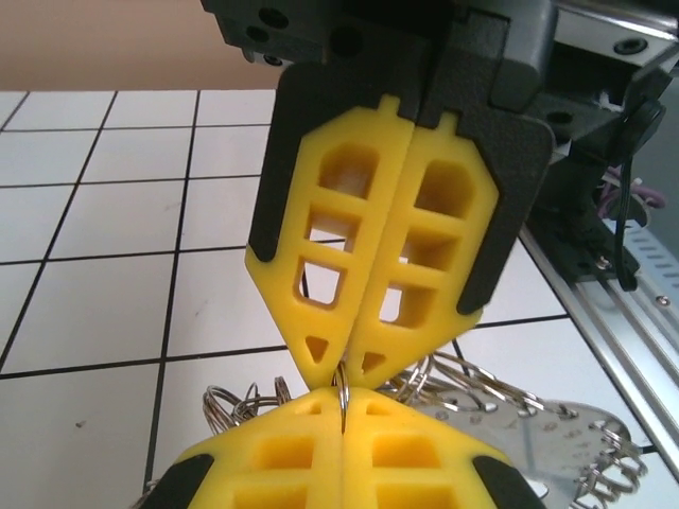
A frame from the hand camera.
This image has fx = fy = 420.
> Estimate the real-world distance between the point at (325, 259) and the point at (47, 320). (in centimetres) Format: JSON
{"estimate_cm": 28.9}
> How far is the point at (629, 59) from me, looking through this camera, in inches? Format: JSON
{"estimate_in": 3.6}
